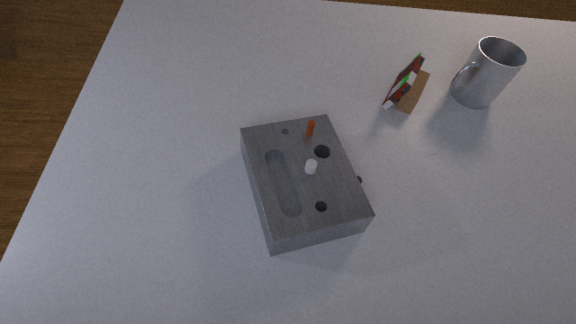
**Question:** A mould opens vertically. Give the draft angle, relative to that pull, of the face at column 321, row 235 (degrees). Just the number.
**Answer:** 0

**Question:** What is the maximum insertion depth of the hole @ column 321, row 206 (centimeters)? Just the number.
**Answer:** 3

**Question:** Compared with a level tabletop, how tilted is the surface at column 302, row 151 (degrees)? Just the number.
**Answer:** 0

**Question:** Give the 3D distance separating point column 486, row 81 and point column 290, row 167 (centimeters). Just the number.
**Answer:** 45

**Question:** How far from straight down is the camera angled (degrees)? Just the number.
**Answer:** 35

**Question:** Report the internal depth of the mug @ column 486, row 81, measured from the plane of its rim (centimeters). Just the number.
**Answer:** 12

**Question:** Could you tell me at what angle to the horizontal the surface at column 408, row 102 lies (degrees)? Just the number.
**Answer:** 89

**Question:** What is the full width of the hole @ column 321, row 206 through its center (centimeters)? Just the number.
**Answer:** 2

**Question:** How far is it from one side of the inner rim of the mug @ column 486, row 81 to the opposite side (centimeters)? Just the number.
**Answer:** 9

